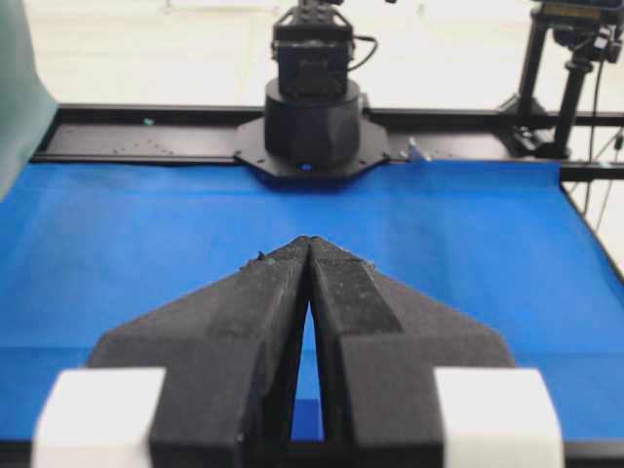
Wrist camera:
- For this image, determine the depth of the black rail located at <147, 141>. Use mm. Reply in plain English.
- That's 863 mm.
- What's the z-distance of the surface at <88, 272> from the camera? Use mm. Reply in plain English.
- 618 mm or so.
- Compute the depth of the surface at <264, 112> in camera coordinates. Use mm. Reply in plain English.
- 783 mm from the camera.
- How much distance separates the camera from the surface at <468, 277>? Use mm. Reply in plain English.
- The surface at <468, 277> sits about 621 mm away.
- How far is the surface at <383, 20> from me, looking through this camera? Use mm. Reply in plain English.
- Looks like 3444 mm.
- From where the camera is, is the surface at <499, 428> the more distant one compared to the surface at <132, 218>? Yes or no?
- No.
